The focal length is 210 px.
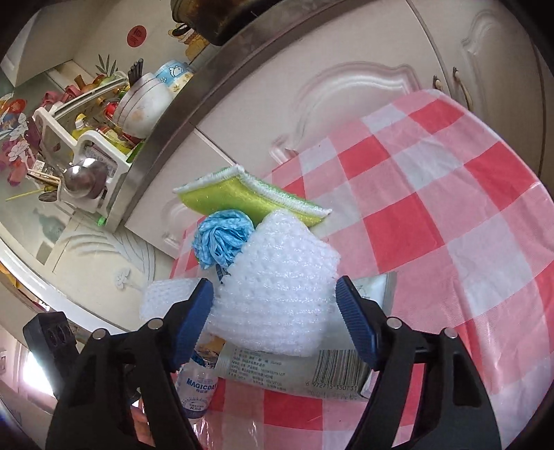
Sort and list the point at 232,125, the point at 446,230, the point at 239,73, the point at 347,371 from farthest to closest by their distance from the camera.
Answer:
the point at 232,125, the point at 239,73, the point at 446,230, the point at 347,371

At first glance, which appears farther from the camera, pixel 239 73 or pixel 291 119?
pixel 291 119

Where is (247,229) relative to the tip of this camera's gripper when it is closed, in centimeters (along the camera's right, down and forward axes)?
(-1.9, -3.4, 1.3)

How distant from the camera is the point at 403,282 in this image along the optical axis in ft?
0.406

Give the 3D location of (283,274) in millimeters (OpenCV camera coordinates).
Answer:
(5, 27, 115)

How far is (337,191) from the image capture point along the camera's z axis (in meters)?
0.218

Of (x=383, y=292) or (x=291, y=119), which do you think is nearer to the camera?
(x=383, y=292)

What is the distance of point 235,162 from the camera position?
0.363 metres

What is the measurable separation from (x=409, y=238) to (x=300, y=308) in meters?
0.099

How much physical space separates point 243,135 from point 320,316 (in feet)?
0.985

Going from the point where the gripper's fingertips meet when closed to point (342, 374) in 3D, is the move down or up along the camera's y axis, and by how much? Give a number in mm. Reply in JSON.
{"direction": "down", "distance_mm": 49}

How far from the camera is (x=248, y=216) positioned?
0.498 feet

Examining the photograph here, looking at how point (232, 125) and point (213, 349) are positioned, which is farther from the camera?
point (232, 125)

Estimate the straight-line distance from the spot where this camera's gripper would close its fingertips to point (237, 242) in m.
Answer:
0.038

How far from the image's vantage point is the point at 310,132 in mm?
315

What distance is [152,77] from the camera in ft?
0.943

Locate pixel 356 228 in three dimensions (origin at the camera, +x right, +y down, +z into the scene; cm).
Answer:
(7.3, 0.3, 17.8)

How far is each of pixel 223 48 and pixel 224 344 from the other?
13.45 inches

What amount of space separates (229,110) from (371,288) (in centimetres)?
30.5

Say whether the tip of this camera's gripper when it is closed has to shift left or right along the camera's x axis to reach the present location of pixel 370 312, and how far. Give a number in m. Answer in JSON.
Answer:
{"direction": "right", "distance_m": 0.040}

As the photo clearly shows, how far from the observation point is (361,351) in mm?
71

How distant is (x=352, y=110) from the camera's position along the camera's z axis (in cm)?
27.8

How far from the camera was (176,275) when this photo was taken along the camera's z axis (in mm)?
404

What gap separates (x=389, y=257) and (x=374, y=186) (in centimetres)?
7.7

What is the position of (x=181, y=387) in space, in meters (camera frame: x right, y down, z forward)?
(-0.091, 0.160, 0.149)

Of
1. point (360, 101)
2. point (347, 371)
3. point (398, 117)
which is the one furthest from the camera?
point (360, 101)

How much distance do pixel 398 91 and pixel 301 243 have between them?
30.4cm
